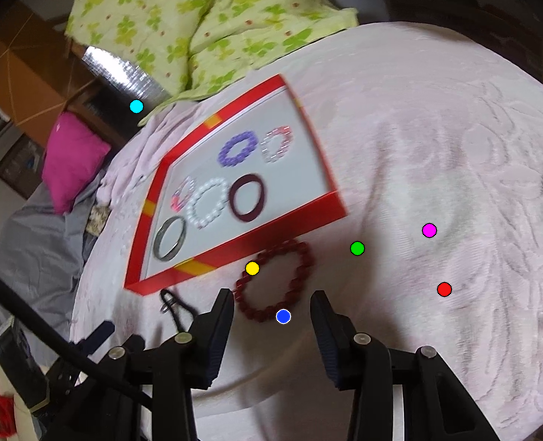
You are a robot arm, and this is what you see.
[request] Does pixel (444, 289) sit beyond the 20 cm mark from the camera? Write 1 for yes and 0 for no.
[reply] 0
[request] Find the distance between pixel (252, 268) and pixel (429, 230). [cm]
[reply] around 13.1 cm
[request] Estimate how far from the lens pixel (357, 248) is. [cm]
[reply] around 14.2 cm
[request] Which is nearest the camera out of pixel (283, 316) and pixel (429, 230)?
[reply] pixel (429, 230)
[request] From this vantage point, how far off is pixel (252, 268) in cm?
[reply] around 17.5 cm
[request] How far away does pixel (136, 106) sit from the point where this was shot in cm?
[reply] around 88.5 cm
